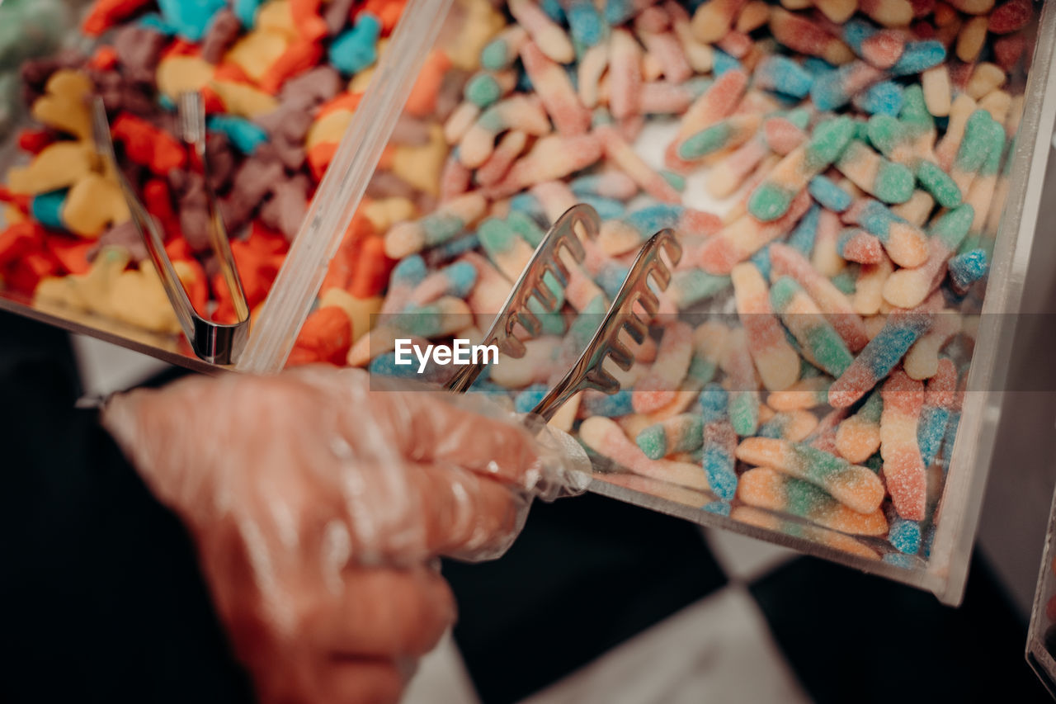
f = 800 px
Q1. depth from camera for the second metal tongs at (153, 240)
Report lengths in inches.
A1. Somewhere near 15.0 inches.

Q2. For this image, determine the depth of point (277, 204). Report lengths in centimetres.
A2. Around 41.3 centimetres.

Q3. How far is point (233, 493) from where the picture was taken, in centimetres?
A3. Depth: 20.9 centimetres.

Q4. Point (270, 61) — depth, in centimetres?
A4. Looks like 44.6 centimetres.

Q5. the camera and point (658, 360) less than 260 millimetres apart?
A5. no

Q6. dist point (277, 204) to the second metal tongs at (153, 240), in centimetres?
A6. About 6.3 centimetres apart.

